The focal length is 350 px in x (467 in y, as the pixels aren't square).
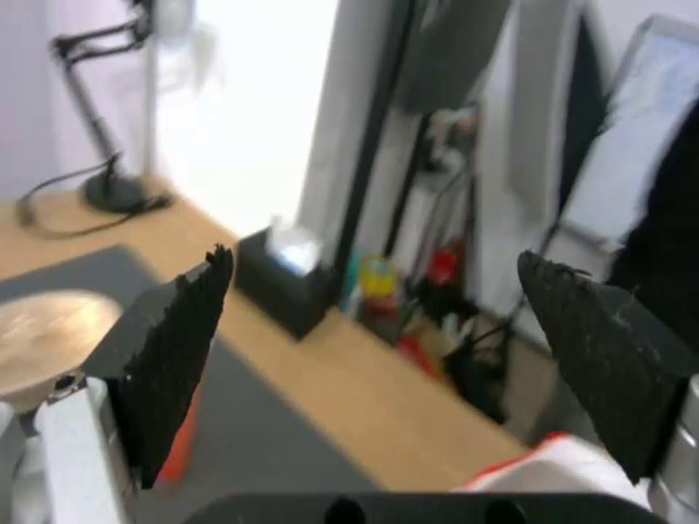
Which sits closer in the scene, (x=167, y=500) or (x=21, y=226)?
(x=167, y=500)

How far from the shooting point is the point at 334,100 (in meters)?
0.838

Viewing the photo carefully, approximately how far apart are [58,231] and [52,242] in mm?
38

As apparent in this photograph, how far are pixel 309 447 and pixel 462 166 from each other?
195.6cm

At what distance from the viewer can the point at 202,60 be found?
91.7 cm

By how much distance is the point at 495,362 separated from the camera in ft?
7.883

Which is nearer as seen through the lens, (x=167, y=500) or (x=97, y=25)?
(x=167, y=500)

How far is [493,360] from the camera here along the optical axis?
95.28 inches

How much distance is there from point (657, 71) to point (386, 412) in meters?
2.285

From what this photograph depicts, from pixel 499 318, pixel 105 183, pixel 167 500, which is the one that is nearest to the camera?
pixel 167 500

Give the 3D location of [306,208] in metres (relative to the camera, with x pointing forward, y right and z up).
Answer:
(0.920, -0.115, 0.103)

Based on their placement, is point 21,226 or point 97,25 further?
point 97,25

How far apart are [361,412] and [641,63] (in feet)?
7.575

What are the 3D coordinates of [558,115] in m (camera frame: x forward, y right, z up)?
(1.140, 0.673, 0.356)

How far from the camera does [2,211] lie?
75.9cm

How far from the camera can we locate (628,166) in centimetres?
214.0

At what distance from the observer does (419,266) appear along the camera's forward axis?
2.231 meters

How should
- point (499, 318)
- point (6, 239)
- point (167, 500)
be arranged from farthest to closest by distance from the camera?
point (499, 318)
point (6, 239)
point (167, 500)

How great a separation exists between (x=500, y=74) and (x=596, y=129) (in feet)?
4.057

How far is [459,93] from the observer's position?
3.530 ft

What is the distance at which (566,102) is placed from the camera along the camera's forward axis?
1.234 meters

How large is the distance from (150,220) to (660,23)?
2475 mm

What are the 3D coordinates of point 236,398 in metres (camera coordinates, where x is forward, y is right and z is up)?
(0.634, -0.207, -0.185)
